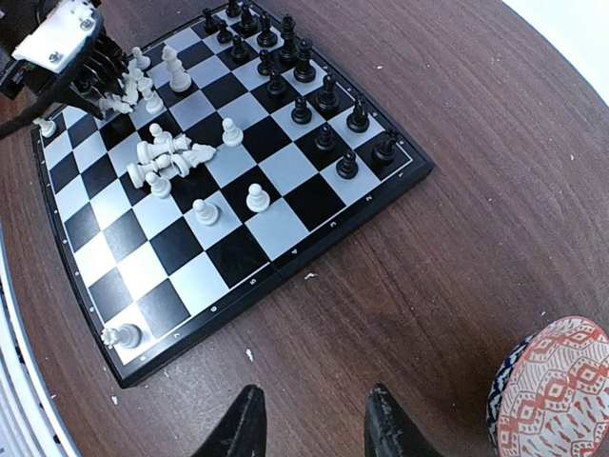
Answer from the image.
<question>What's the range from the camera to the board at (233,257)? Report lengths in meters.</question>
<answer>0.209m</answer>
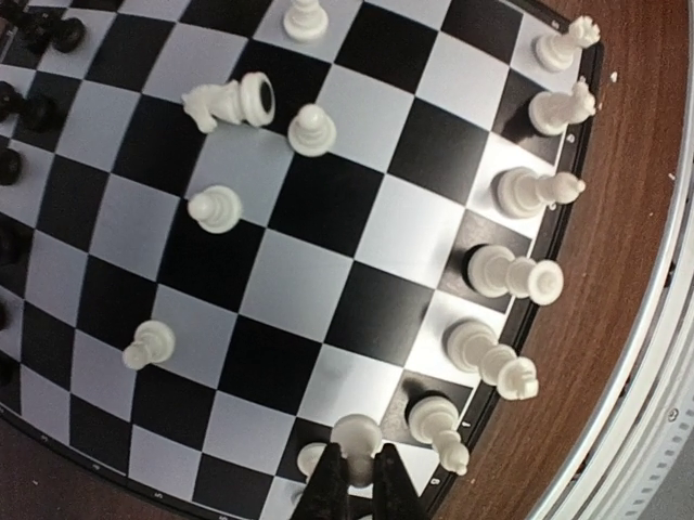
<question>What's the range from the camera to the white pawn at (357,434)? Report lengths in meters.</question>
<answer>0.099m</answer>
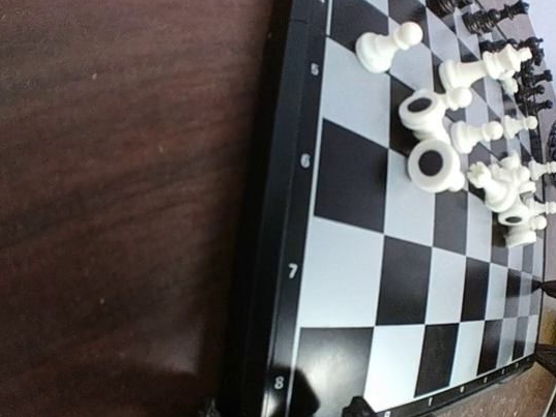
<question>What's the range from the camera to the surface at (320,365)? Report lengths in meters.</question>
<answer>0.101m</answer>
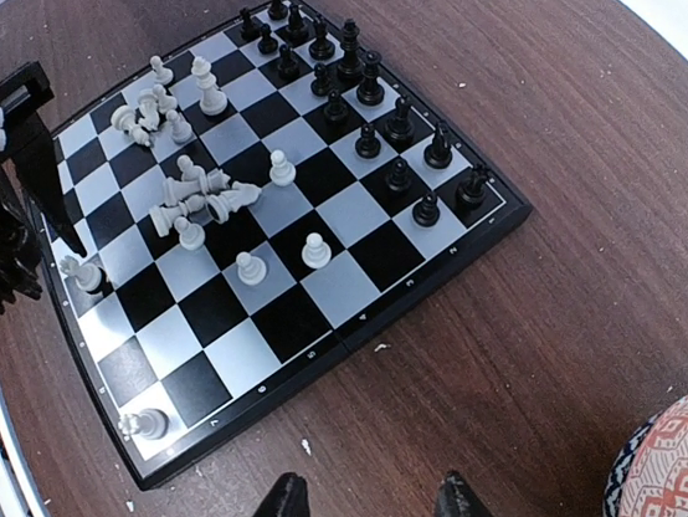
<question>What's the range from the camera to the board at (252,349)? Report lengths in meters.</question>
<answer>0.216m</answer>
